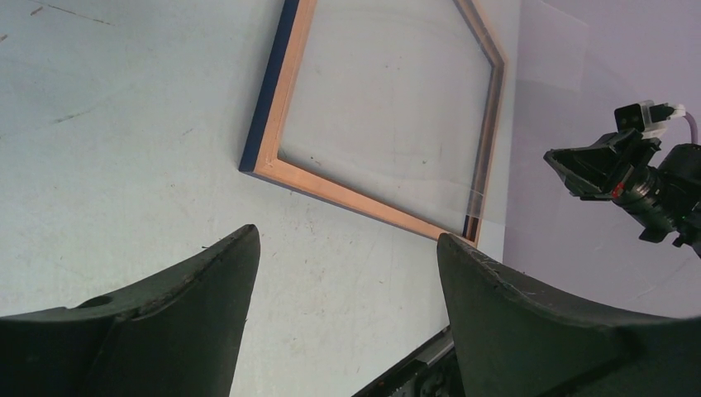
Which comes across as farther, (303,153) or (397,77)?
(397,77)

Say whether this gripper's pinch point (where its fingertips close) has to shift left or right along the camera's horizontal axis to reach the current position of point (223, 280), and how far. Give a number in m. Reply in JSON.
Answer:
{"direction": "left", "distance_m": 0.037}

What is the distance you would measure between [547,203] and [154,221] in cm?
74.4

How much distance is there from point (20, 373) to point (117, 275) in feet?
0.574

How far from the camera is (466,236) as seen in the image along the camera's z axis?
1.849ft

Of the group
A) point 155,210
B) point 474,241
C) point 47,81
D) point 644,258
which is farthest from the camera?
point 644,258

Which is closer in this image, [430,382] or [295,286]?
[295,286]

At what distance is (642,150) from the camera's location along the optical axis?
17.76 inches

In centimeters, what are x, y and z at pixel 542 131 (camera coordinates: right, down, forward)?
(39.6, -14.4, 73.5)

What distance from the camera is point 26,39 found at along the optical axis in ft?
0.523

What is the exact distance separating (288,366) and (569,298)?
0.272 m

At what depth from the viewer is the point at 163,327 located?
2.86 inches

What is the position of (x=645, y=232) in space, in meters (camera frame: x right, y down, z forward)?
(0.408, 0.046, 0.490)

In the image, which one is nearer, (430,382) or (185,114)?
(185,114)

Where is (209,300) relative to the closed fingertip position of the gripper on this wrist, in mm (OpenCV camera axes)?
(-37, 9, -54)

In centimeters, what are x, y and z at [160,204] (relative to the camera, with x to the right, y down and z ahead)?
(-11.4, 0.3, 21.0)

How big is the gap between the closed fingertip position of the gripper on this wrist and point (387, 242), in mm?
255

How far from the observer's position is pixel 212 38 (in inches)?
8.83

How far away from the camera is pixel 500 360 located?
0.287 feet

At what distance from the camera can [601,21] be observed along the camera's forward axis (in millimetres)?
664

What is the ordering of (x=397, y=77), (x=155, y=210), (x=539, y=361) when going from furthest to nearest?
(x=397, y=77) → (x=155, y=210) → (x=539, y=361)

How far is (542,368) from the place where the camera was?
0.223 feet

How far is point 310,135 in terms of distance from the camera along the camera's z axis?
296 millimetres

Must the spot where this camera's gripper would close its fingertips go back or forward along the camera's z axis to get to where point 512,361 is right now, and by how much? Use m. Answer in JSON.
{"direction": "back", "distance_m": 0.069}

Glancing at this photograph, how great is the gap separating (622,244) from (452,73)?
481 millimetres

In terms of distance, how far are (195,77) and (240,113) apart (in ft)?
0.121

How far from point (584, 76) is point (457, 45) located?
361mm
